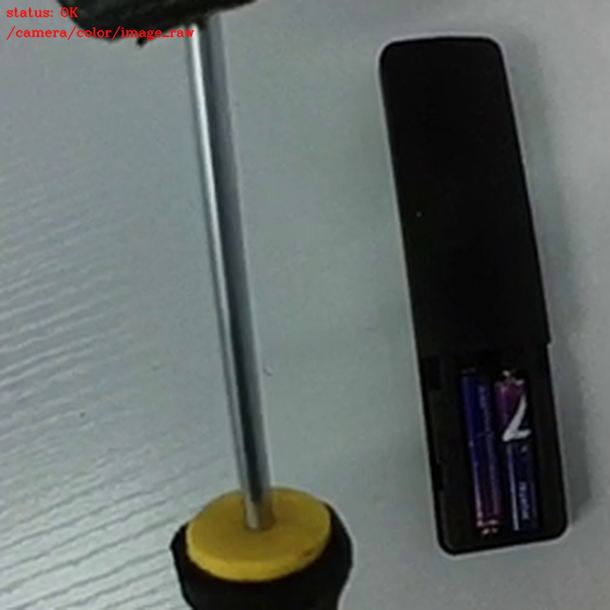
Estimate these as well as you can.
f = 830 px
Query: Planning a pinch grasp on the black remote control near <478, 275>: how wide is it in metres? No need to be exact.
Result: Around 0.04 m
